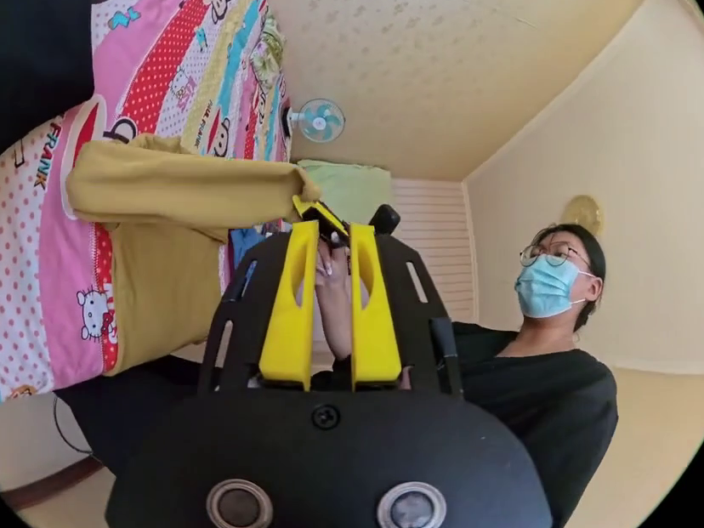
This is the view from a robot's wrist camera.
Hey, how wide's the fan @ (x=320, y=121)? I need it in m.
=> Close to 0.380 m.
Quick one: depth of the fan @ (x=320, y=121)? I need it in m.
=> Roughly 1.820 m from the viewpoint.
